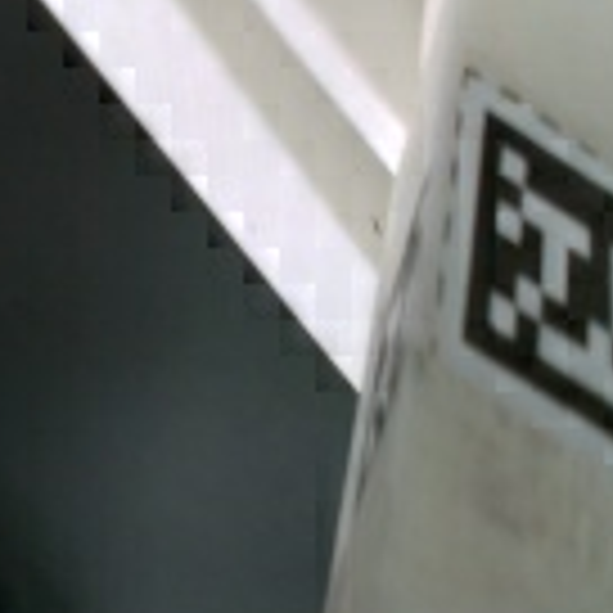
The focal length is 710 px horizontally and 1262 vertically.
<question>How much further from the camera does the black table at pixel x=38, y=403 appear to be than point x=448, y=38 in cm? Round it. Write numbers in words.</question>
<answer>seventeen centimetres</answer>
<question>How much further from the camera does point x=11, y=20 appear to be than point x=480, y=132 in cm? Round it. Write numbers in words.</question>
<answer>ten centimetres</answer>
<question>How much further from the camera does point x=119, y=349 appear to be than point x=466, y=38 in cm? Round it. Write numbers in words.</question>
<answer>fifteen centimetres</answer>
<question>How much further from the camera does point x=20, y=96 appear to be than point x=511, y=92 in cm? Round it. Write numbers in words.</question>
<answer>ten centimetres</answer>
<question>Now find how far point x=466, y=38 is from point x=480, y=132. (Unit: cm) Round it. Write numbers in words.</question>
<answer>one centimetre</answer>
<question>The black table at pixel x=38, y=403 to point x=448, y=38, how far in cm? Round it. Write numbers in words.</question>
<answer>twenty-one centimetres</answer>
